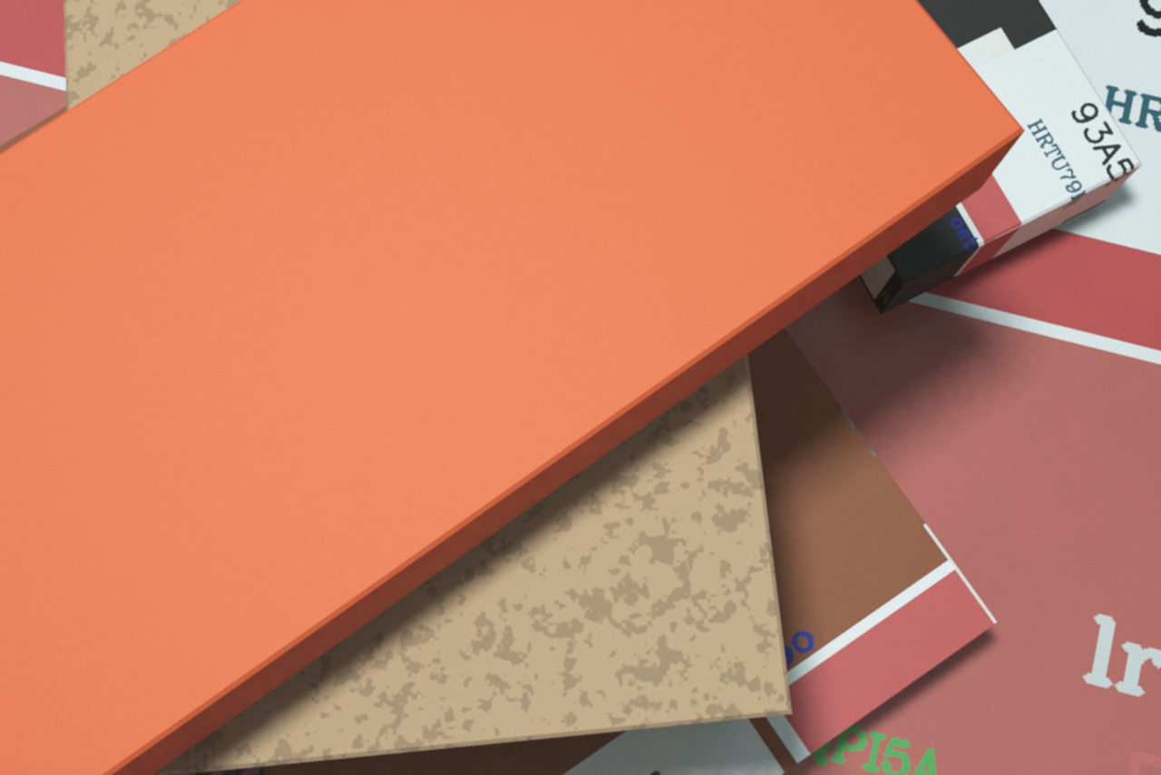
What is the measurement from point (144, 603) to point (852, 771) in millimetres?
201

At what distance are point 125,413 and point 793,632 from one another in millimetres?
176

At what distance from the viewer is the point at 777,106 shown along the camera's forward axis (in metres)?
0.26

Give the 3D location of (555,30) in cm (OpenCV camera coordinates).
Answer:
(-0.4, -6.4, 26.2)

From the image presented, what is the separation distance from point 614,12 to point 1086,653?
21.7 cm

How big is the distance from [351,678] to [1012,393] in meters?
0.21

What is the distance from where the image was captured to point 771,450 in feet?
1.19

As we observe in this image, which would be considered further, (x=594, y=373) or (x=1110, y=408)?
(x=1110, y=408)

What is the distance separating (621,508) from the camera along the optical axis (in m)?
0.28

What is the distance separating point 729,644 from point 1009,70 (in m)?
0.19

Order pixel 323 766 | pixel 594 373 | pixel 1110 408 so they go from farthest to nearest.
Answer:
pixel 1110 408
pixel 323 766
pixel 594 373

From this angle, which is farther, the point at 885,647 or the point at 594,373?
the point at 885,647

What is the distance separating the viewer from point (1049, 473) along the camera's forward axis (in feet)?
1.26

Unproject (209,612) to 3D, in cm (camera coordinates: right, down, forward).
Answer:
(-6.1, 3.7, 24.0)

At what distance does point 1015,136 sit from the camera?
0.26 meters

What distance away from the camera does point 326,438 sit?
0.806 ft

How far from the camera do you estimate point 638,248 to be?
0.829 ft

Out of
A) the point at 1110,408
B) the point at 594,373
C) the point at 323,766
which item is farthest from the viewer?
the point at 1110,408

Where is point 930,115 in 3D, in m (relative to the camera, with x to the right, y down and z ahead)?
(0.062, -0.048, 0.258)

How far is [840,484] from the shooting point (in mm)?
361

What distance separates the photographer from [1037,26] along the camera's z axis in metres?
0.38

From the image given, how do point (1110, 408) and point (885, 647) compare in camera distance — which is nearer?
point (885, 647)

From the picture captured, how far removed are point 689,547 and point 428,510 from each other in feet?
0.18
